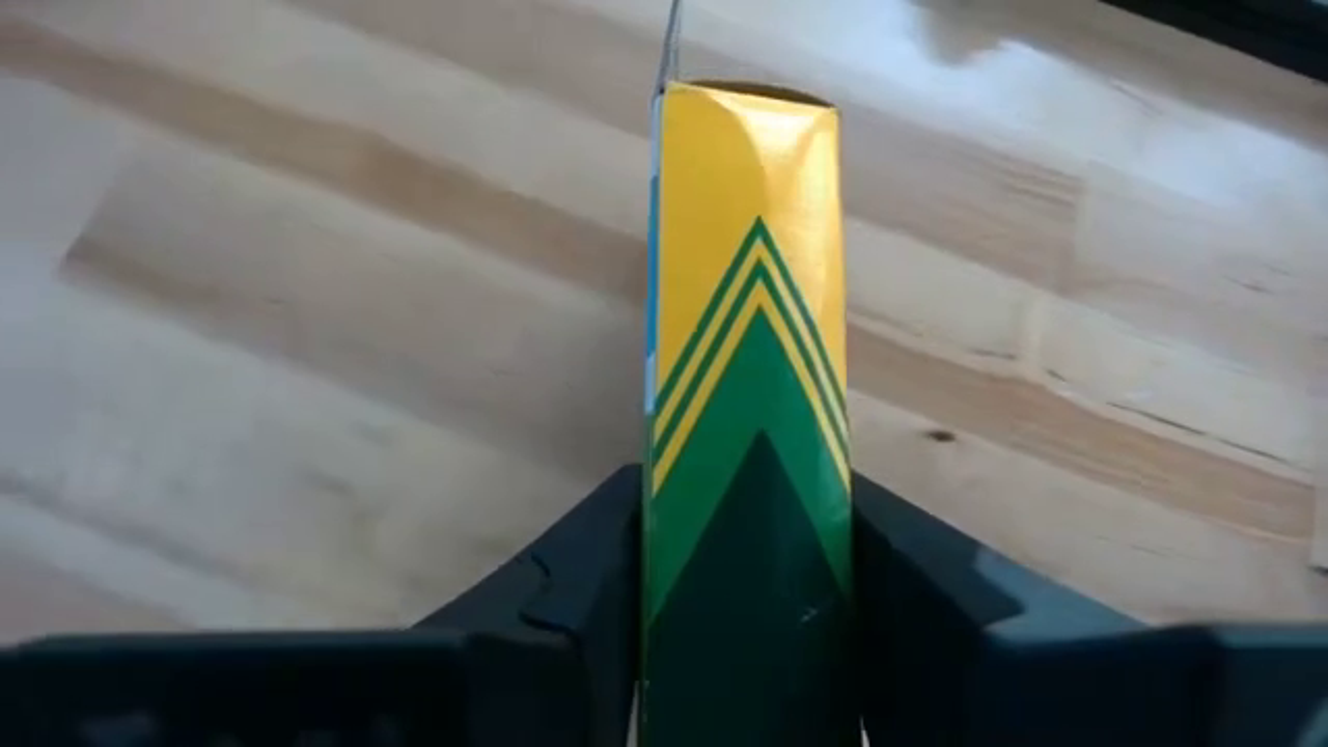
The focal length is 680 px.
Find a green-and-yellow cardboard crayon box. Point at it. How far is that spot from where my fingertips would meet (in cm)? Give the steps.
Where the fingertips would meet: pixel (744, 491), depth ~ 10.9 cm
Green-and-yellow cardboard crayon box: pixel (750, 515), depth ~ 7.9 cm
Forward = object depth - fingertip depth = 7.9 - 10.9 = -3.0 cm
Right of the fingertips ~ -0.2 cm
Down from the fingertips ~ -0.2 cm
Total distance = sqrt(forward**2 + right**2 + down**2) = sqrt((-3.0)**2 + (-0.2)**2 + (-0.2)**2) = 3.0 cm
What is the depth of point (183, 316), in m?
0.16
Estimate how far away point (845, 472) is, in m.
0.08
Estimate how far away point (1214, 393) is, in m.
0.17
